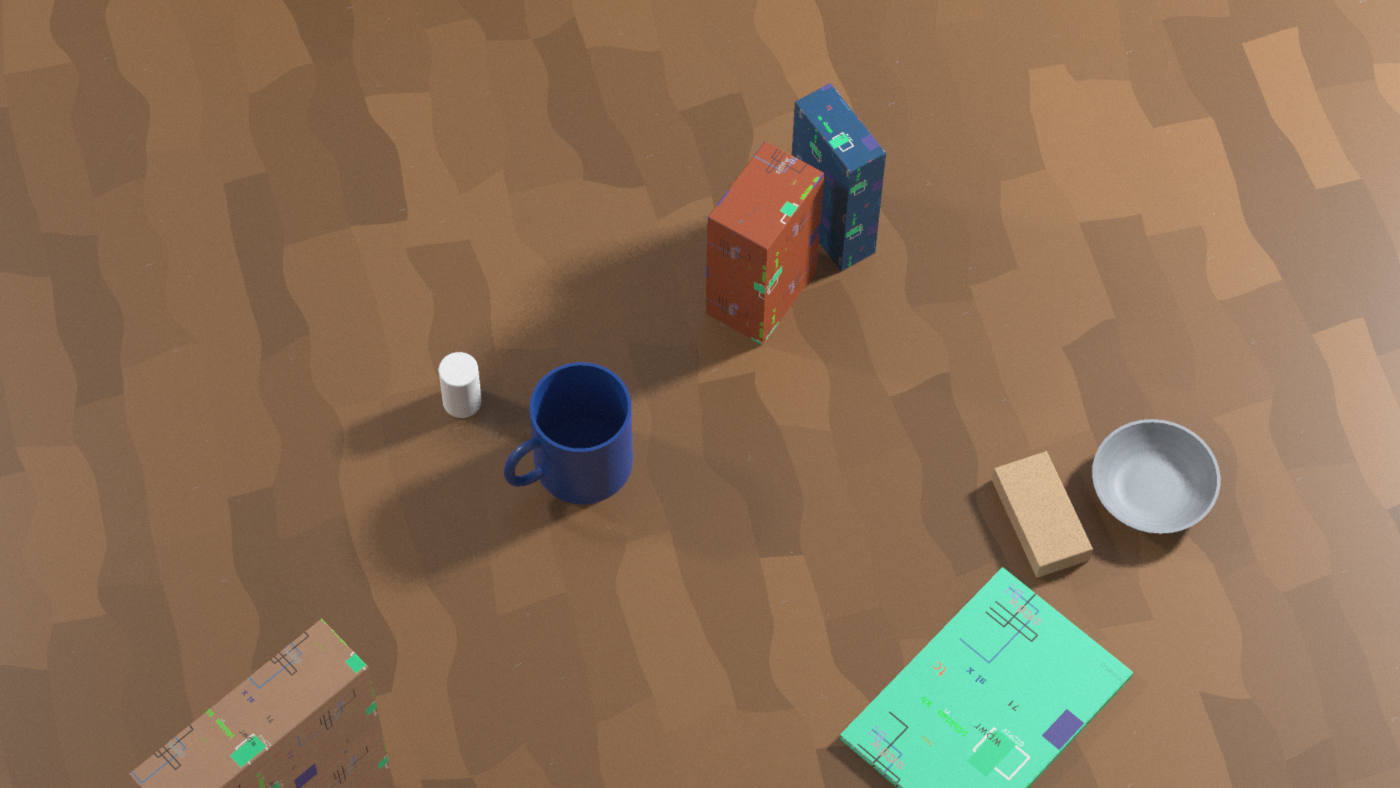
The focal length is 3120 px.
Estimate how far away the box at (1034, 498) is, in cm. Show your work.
Real size ≈ 11.0 cm
Edges: (1017, 461), (1066, 567)
Size in pixels = √((1066 − 1017)² + (567 − 461)²) = 117 px
Depth = focal length × real size / size in pixels = 3120 × 11.0 / 117 = 293.3 cm
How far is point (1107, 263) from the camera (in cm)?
296.2
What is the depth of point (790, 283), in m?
2.893
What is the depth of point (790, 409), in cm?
288.4
